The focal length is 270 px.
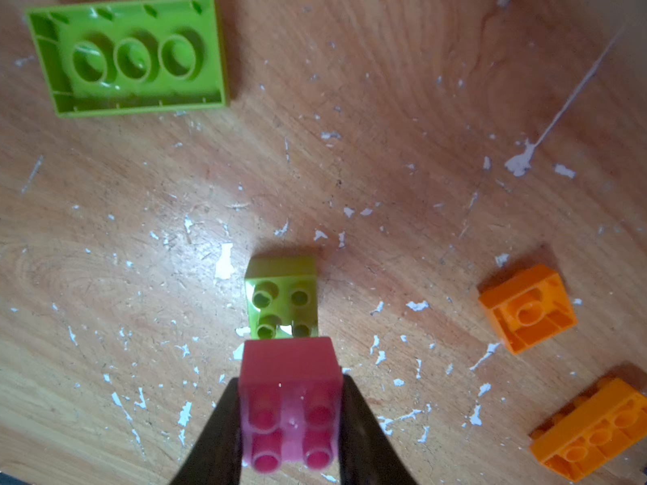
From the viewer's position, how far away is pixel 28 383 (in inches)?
5.78

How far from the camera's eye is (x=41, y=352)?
140 millimetres

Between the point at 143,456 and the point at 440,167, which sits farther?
the point at 143,456

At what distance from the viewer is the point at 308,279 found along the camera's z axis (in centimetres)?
11.8

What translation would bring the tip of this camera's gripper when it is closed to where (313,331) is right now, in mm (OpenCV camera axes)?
(6, -11, 27)

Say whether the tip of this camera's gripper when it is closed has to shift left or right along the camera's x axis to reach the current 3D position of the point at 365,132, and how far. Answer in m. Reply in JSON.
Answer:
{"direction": "right", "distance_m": 0.029}

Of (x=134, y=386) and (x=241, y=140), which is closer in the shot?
(x=241, y=140)

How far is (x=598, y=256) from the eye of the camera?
0.499ft

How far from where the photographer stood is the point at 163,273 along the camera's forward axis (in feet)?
0.429

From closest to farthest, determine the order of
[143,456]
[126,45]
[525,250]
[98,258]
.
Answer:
1. [126,45]
2. [98,258]
3. [525,250]
4. [143,456]

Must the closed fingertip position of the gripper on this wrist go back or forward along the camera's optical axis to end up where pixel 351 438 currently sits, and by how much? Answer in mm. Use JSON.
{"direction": "back", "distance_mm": 22}

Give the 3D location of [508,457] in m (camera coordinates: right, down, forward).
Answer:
(0.122, 0.135, 0.203)

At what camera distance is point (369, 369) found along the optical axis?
0.541ft

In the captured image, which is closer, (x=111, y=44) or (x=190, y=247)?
(x=111, y=44)

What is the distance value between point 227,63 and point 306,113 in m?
0.036

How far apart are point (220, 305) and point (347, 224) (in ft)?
0.256

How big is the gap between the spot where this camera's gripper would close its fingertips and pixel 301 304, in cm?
3.3

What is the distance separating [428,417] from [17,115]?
0.860 feet

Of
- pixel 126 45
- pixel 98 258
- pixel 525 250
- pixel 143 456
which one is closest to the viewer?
pixel 126 45

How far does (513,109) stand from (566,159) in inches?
1.34

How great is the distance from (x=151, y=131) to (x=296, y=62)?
0.221 feet

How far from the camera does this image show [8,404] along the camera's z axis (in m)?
0.151

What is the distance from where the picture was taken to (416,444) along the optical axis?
19.1 centimetres

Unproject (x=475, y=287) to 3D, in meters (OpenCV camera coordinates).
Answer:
(0.077, 0.022, 0.152)

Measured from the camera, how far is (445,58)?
112 mm

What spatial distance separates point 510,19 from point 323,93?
74 mm

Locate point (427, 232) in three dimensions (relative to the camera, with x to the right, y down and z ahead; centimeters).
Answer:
(4.9, -0.5, 13.8)
